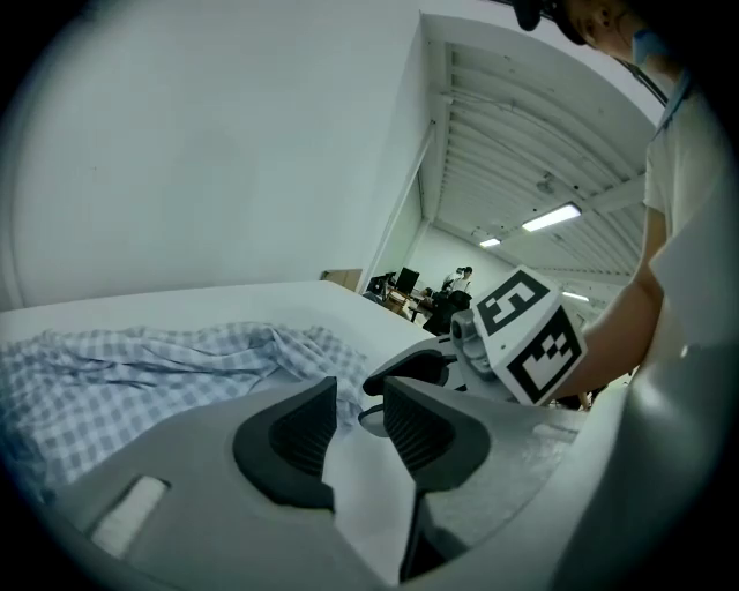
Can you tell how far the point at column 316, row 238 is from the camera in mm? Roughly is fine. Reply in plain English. 768 millimetres or so.
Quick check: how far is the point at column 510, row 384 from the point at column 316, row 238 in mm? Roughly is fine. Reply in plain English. Somewhere around 815 millimetres.
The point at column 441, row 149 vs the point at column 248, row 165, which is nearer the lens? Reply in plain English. The point at column 248, row 165 is in front.
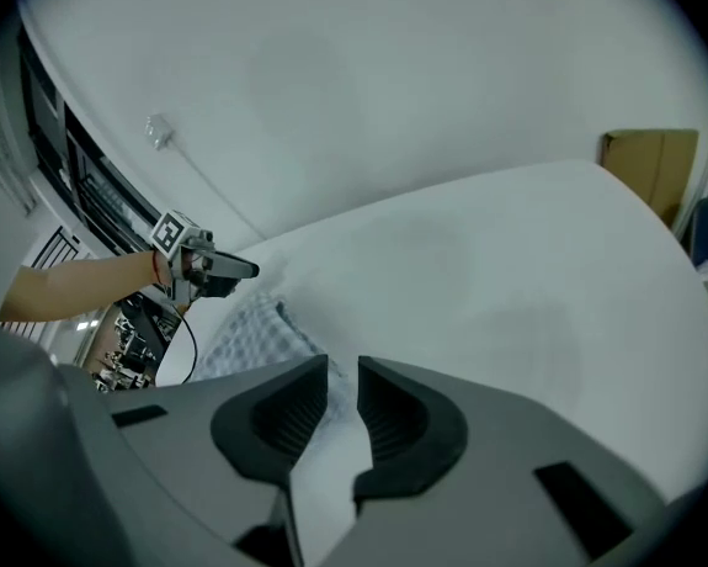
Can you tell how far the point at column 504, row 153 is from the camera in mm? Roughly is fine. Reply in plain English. 286 millimetres or so.
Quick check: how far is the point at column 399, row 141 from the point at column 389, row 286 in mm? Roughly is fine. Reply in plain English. Somewhere around 320 millimetres.
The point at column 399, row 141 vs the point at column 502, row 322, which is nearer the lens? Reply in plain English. The point at column 502, row 322 is in front.
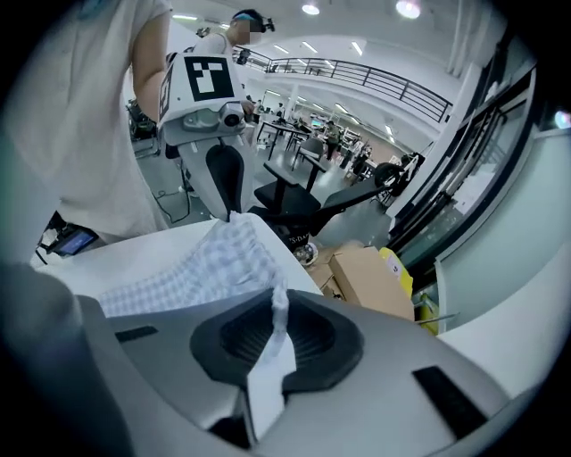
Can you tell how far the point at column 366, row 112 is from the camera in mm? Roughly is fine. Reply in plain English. 3118 millimetres or so.
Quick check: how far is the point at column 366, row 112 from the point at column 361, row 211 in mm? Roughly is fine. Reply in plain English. Somewhere around 3556 millimetres.
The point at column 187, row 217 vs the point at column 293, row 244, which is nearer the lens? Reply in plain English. The point at column 293, row 244 is in front.
